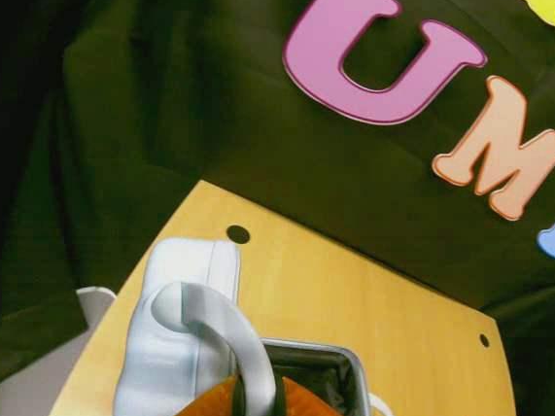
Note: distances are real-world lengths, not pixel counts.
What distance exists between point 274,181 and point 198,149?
0.183 m

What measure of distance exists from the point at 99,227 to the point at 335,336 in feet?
2.428

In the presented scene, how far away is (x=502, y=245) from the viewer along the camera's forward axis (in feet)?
2.070

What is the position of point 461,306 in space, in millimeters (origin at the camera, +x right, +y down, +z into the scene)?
(578, 320, 799)

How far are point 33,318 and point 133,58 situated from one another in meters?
0.869

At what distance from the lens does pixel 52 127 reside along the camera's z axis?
1.821ft

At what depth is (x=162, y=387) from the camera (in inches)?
5.64

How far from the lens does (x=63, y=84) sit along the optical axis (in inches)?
20.44

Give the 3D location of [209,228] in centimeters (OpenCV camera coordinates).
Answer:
(-13.7, 4.6, 61.5)

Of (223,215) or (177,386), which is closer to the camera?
(177,386)

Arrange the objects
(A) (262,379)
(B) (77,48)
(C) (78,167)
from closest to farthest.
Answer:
(A) (262,379) → (B) (77,48) → (C) (78,167)

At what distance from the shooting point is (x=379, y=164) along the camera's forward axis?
23.03 inches

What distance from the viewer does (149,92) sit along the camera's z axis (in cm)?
56.3

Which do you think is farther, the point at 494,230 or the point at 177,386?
the point at 494,230

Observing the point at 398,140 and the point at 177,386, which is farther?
the point at 398,140

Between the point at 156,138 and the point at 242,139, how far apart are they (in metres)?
0.201

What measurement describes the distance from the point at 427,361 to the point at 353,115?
60.5cm

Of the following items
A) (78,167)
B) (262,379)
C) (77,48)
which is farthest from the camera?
(78,167)

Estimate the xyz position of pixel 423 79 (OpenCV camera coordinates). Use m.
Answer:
(0.240, -0.253, 0.440)

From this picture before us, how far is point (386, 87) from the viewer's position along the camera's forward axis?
1.535 feet

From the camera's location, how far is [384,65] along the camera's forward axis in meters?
0.442

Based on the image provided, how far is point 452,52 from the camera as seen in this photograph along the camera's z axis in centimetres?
39.2

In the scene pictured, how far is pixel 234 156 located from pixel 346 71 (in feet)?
1.007
